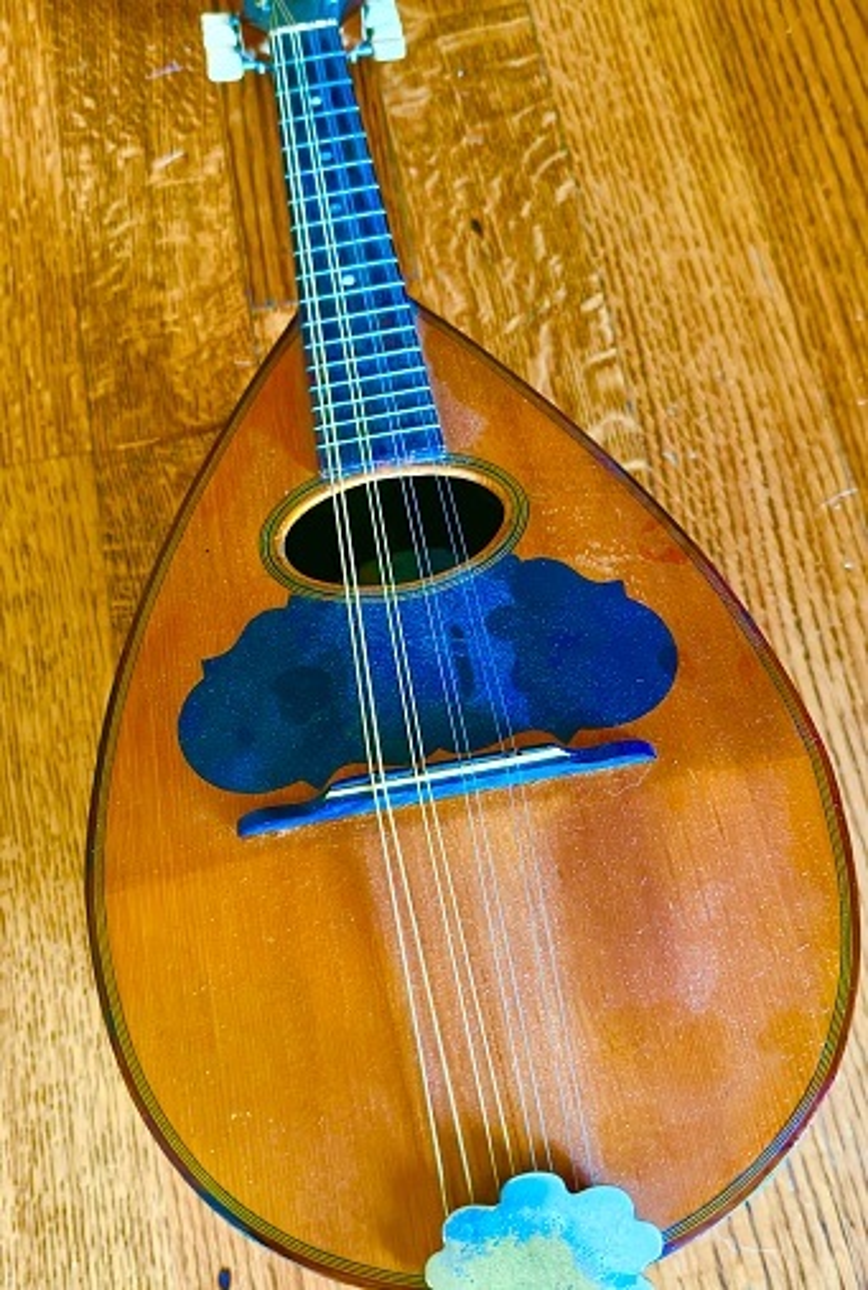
What's the end-to-end length of the sound hole?
A. 0.073 m
B. 0.041 m
C. 0.128 m
D. 0.225 m
=> A
Say how far the metal string at x=370, y=703 is from the mandolin bridge at x=441, y=782.
A. 0.097 m
B. 0.033 m
C. 0.057 m
=> B
How big is the mandolin bridge along its longest side?
A. 0.122 m
B. 0.075 m
C. 0.199 m
D. 0.046 m
=> A
The length of the blue pickguard is what?
A. 0.286 m
B. 0.149 m
C. 0.078 m
=> B
